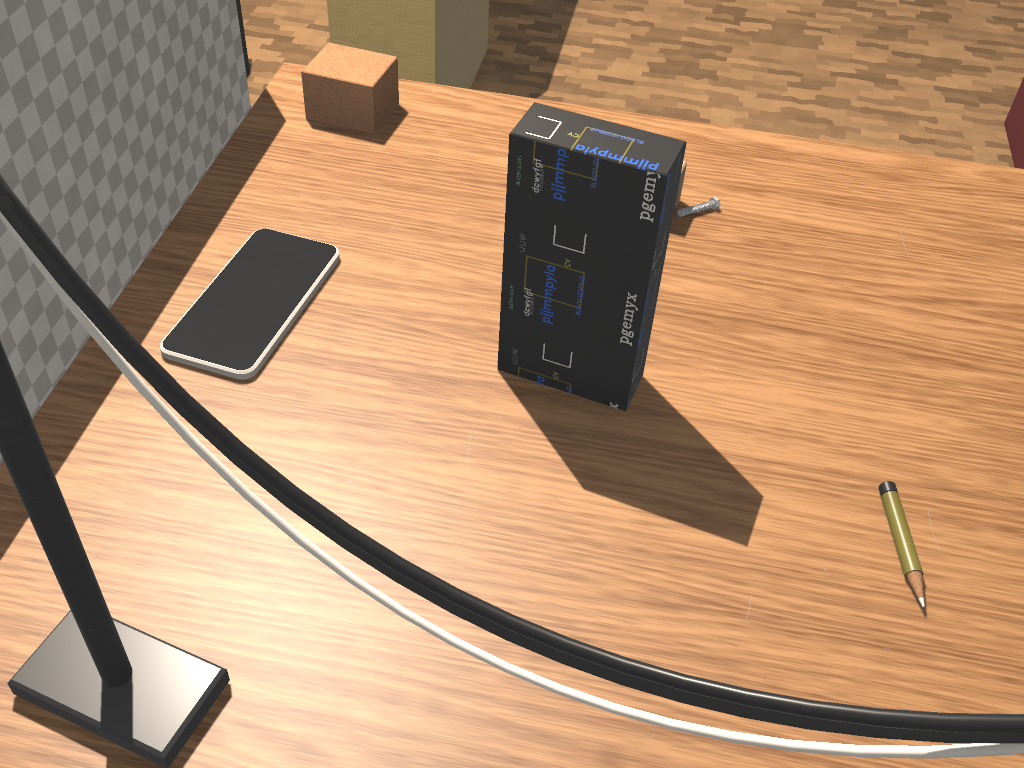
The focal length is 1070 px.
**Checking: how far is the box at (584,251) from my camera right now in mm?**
631 millimetres

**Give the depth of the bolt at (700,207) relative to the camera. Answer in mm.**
861 millimetres

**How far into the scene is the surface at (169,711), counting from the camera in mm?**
529 millimetres

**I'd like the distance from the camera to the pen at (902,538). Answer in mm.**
632 millimetres

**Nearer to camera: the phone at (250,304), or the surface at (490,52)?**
the phone at (250,304)

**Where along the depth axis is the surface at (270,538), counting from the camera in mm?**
623 millimetres

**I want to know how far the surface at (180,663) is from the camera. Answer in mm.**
548 millimetres

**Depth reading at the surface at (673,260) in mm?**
821 millimetres

